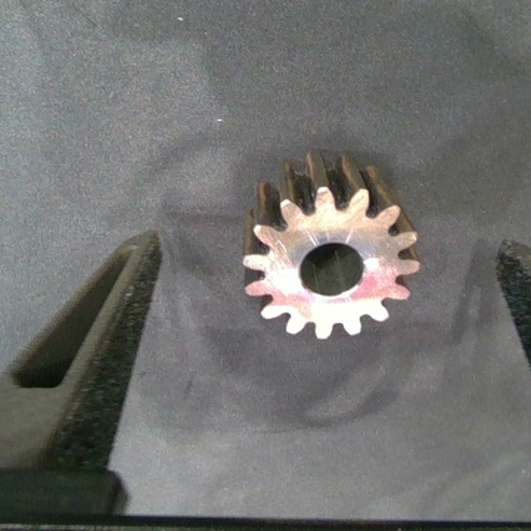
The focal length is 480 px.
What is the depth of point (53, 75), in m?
0.107
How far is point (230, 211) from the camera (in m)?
0.128
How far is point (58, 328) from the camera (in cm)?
8.9
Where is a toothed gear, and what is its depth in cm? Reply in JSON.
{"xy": [334, 213], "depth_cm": 10.3}
